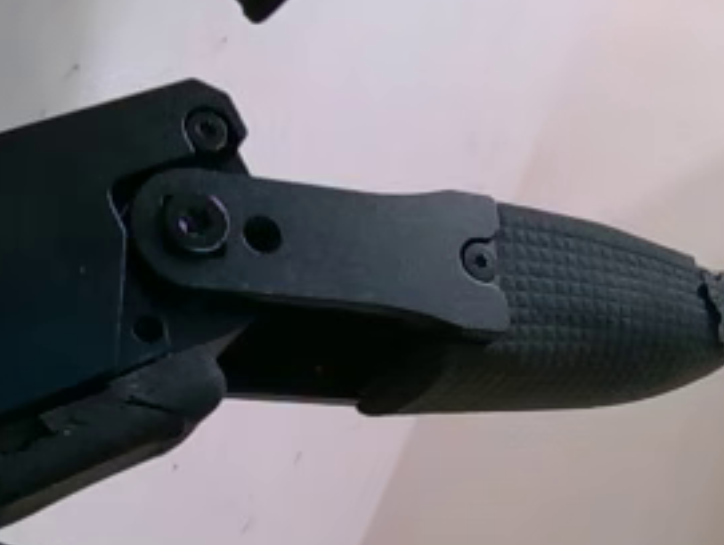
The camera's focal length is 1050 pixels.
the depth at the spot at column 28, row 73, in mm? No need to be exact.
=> 248 millimetres.
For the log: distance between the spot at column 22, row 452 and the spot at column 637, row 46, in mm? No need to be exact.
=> 600 millimetres.
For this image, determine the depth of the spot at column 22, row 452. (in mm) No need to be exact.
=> 75 millimetres.
